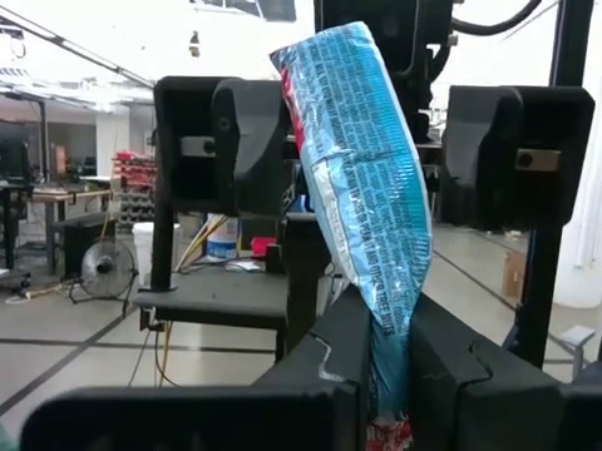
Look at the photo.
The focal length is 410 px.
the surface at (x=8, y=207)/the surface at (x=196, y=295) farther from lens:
The surface at (x=8, y=207).
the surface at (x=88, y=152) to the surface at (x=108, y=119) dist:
0.4 m.
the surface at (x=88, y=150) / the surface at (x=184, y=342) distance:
3.0 m.
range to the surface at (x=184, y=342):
3.0 m.
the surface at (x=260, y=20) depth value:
4.3 m.
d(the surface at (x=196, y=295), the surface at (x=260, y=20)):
4.0 m.
